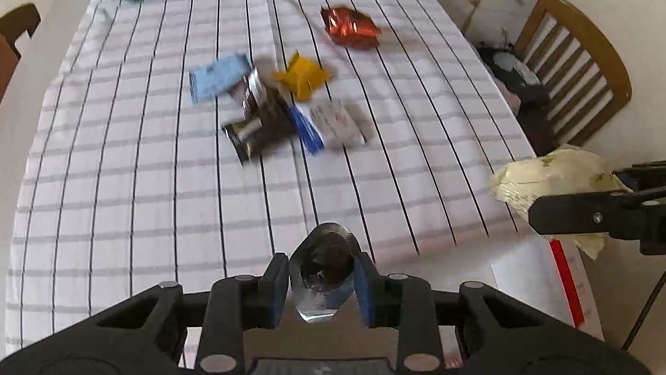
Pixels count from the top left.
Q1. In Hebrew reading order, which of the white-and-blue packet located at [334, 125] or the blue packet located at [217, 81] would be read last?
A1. the blue packet

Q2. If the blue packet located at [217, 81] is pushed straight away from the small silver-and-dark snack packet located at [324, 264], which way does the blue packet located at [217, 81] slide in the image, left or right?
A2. left

